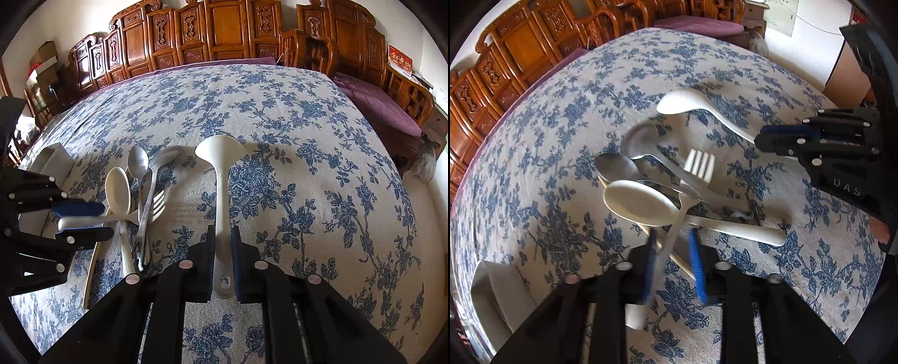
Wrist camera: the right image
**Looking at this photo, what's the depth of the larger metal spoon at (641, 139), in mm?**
164 mm

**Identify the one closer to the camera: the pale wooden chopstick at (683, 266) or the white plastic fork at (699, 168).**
The pale wooden chopstick

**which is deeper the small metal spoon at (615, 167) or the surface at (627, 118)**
The surface at (627, 118)

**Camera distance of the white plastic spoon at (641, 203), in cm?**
13.2 cm

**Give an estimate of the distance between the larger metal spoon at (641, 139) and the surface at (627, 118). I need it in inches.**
1.9 in

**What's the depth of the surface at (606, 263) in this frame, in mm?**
131 mm

